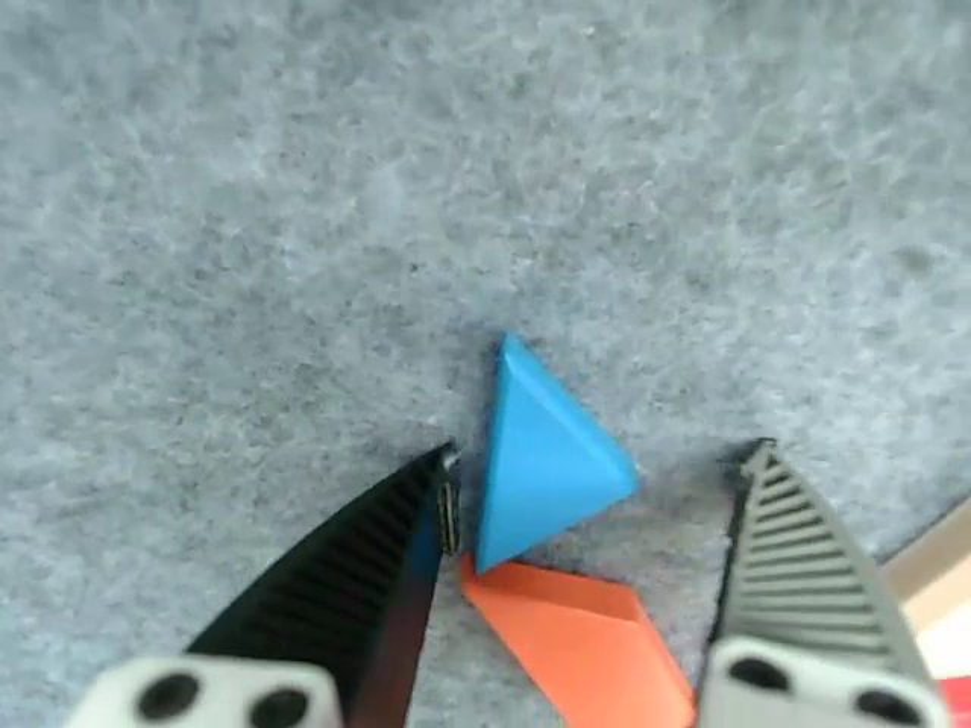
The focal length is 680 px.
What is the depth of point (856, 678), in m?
0.071
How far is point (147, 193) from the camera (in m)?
0.095
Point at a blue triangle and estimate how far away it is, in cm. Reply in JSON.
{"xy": [539, 457], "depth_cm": 10.7}
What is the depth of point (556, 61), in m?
0.085
